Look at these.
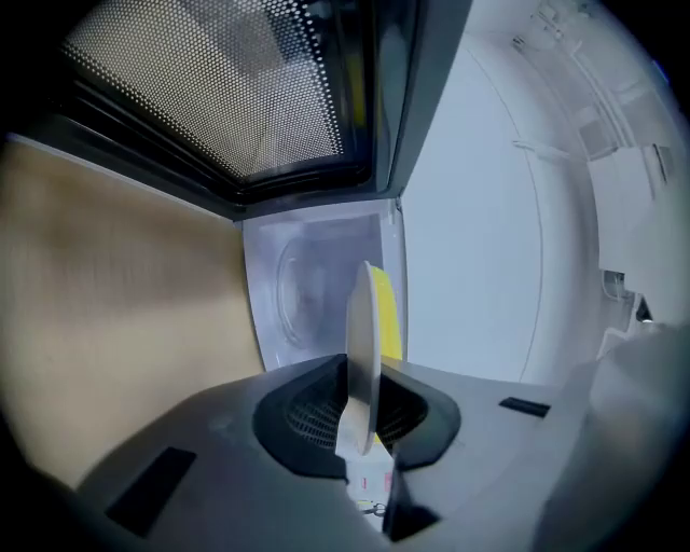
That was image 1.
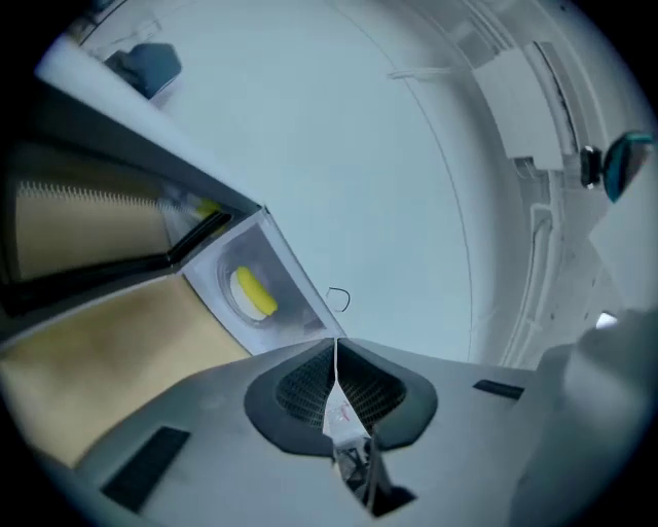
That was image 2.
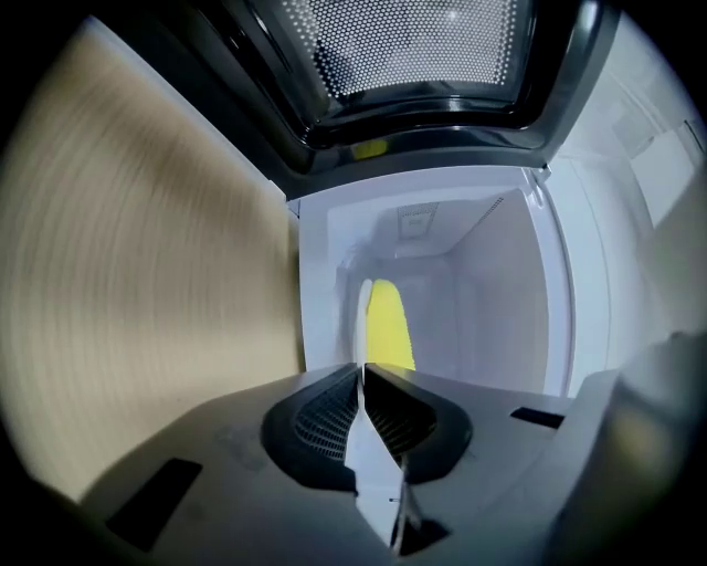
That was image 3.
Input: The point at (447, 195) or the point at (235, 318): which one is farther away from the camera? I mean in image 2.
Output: point at (447, 195)
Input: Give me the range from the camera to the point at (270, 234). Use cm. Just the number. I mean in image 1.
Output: 21.8
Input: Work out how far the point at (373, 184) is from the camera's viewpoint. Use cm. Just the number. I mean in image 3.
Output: 11.6
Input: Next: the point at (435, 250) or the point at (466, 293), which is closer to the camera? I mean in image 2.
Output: point at (435, 250)
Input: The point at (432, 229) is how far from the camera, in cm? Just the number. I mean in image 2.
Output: 92.1
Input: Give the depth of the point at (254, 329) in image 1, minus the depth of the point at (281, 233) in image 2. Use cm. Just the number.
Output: -4.0
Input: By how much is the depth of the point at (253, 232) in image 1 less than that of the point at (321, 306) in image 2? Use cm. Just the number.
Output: 10.3
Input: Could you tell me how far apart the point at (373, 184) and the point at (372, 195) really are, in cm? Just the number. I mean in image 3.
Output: 0.9
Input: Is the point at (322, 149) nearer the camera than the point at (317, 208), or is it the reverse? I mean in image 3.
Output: point at (322, 149)
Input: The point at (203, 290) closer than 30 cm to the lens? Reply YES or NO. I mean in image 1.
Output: YES
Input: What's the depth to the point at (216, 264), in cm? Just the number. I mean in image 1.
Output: 16.6
